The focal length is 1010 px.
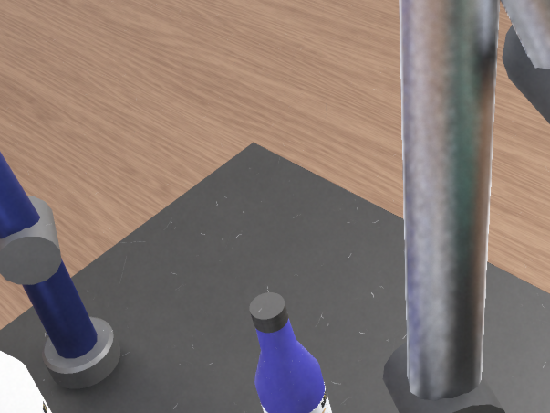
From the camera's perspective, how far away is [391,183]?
237.4 cm

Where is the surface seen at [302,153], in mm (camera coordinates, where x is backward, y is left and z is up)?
(-2522, -69, 131)

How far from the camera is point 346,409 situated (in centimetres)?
102.7

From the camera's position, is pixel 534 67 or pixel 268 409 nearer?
pixel 534 67

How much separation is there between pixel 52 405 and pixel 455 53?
0.686m

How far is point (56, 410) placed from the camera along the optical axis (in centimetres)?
110.3

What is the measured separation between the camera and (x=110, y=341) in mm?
1119

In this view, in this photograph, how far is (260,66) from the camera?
2855 mm

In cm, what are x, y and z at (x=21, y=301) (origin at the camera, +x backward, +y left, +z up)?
(-232.0, 57.8, -21.5)

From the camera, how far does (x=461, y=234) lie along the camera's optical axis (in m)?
0.705

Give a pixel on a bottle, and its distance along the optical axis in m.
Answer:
(286, 371), 0.864 m

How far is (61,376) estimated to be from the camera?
1.106 meters

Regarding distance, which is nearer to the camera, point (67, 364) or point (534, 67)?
point (534, 67)

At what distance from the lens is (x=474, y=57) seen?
615 millimetres

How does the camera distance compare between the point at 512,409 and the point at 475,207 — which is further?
the point at 512,409

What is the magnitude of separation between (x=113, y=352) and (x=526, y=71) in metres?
0.645

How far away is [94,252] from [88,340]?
131.3 centimetres

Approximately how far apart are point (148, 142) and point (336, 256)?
1.562 meters
